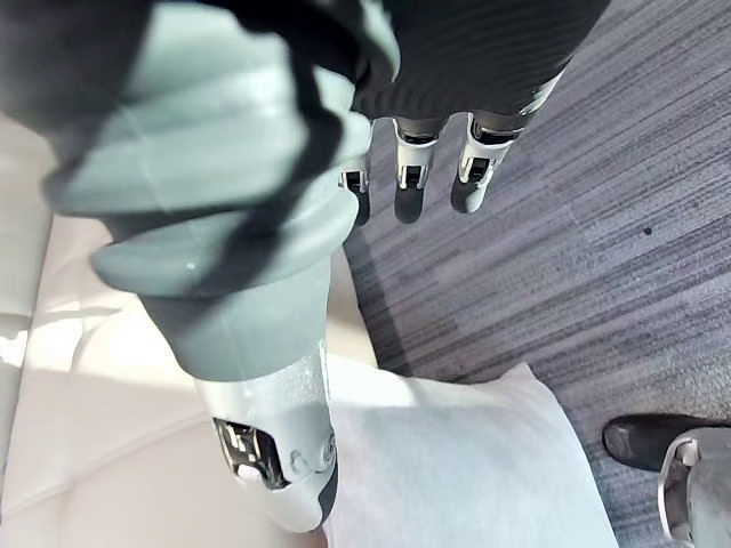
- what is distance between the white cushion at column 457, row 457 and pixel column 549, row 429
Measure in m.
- 0.200 m
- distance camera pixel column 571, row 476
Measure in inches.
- 15.8 in
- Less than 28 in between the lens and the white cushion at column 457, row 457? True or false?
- True
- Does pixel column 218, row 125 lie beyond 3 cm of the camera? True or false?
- True
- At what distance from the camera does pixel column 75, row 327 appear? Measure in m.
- 0.504 m
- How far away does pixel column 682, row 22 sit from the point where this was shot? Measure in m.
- 0.534 m
